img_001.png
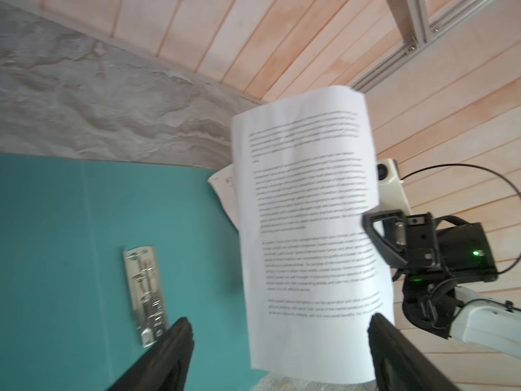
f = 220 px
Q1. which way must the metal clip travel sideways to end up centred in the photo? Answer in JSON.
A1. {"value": "right"}

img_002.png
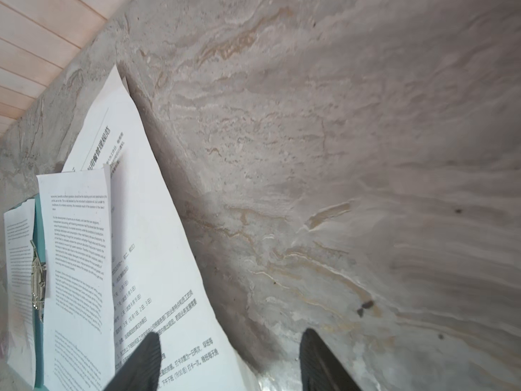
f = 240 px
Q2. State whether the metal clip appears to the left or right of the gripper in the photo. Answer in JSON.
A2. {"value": "left"}

